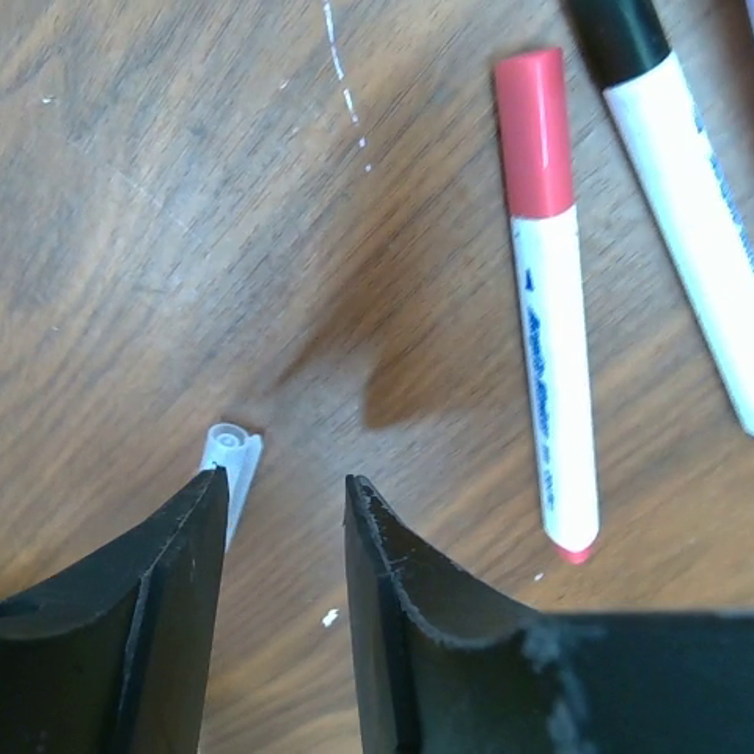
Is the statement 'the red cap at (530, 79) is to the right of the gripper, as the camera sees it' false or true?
True
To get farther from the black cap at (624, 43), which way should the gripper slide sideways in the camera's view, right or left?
Left
